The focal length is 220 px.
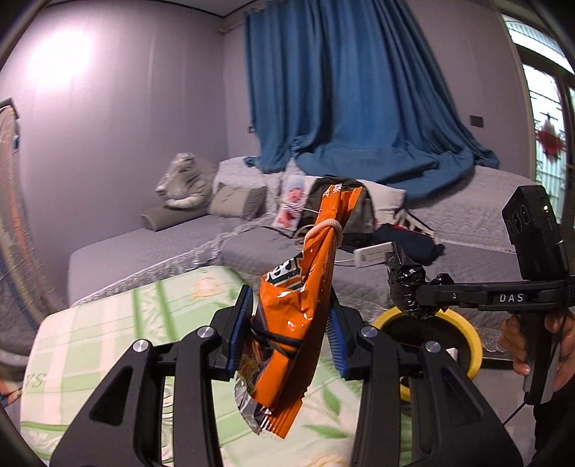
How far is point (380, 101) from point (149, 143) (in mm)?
1978

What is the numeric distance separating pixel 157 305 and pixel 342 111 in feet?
5.60

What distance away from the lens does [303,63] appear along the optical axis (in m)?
1.51

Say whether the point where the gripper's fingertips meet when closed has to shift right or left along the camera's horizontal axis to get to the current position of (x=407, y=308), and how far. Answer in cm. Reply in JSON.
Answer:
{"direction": "right", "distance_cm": 11.2}

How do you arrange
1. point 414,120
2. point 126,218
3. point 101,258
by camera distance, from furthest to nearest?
point 126,218 → point 414,120 → point 101,258

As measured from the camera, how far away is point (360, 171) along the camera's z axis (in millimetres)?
1352

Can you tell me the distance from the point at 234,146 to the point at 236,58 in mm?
1120

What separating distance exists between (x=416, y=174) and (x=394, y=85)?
0.70 metres

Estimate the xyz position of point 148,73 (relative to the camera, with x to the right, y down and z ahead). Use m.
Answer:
(-1.329, -1.528, 1.366)

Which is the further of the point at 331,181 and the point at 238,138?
the point at 238,138

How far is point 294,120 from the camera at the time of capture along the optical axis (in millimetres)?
1720

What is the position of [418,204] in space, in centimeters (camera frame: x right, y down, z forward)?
(77.8, -17.1, 115.0)

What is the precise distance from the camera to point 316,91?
4.703ft

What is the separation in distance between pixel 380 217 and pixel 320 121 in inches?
35.34

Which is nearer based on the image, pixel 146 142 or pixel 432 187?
pixel 432 187

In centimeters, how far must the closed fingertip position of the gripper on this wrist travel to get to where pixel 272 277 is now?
3.1

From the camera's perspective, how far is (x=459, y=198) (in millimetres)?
1010

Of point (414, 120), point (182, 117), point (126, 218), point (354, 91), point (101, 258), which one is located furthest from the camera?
point (182, 117)

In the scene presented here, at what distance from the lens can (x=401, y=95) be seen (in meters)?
1.20

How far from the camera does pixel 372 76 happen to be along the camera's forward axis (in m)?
1.27

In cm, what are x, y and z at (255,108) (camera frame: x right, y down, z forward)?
(-30.4, -118.2, 183.6)

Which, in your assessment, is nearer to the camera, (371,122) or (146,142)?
(371,122)

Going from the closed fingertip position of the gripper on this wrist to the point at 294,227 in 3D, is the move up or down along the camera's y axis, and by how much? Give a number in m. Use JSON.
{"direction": "up", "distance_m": 0.068}

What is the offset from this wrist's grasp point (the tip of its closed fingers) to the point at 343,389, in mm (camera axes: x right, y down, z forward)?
(85, 201, 136)

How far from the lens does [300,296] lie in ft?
0.30

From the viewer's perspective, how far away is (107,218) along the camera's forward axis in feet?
4.64

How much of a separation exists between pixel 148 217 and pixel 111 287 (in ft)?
3.26
